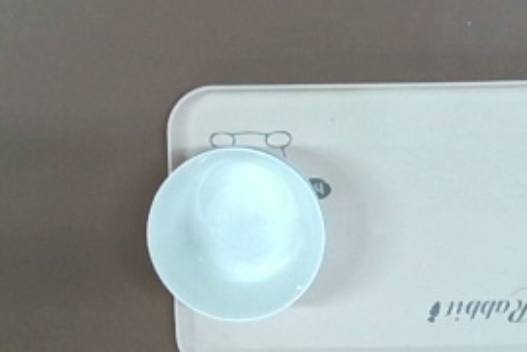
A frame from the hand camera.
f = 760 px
Question: One statement says the tray at (451, 186) is right of the image centre; another says it is left. Which should be rejected, the second or the first?
Answer: the second

Question: After a top-bottom mirror of this image, would the part of the tray at (451, 186) sit in the left or right half?
Answer: right

